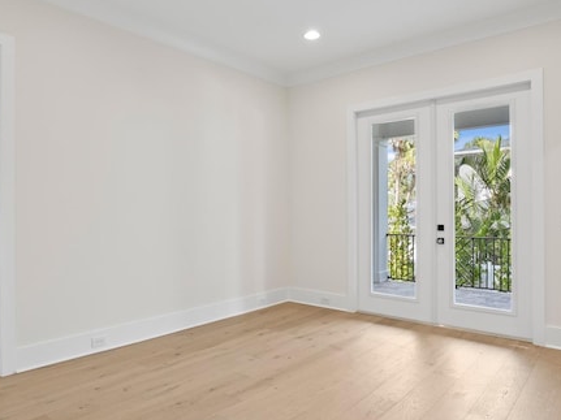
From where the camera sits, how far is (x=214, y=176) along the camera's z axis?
479 cm

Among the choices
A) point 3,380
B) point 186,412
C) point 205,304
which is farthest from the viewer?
point 205,304

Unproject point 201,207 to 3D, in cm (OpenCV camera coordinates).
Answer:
(-86, -3, 464)

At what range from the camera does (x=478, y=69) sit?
420cm

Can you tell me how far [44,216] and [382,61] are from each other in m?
3.77

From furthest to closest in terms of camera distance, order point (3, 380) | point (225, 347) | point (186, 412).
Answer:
point (225, 347)
point (3, 380)
point (186, 412)

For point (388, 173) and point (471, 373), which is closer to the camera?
point (471, 373)

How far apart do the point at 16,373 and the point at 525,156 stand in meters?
4.59

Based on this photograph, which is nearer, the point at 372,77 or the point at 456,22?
the point at 456,22

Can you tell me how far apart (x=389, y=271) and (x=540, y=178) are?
1842 millimetres

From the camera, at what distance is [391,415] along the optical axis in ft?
8.30

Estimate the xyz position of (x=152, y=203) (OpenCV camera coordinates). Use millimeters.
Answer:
(-1242, -63, 4162)

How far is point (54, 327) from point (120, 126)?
1798 millimetres

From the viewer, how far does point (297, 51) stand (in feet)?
16.1

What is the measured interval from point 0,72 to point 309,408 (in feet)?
10.6

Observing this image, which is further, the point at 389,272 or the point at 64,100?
the point at 389,272

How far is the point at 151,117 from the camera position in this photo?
4.16 meters

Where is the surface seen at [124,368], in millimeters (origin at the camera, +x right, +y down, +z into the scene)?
(-1205, 1224, 3299)

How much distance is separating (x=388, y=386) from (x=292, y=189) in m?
3.24

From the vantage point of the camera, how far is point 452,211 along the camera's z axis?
441 centimetres

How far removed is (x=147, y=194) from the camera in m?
4.12

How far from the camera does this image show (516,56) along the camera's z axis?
3.98 m

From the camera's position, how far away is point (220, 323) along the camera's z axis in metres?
4.63
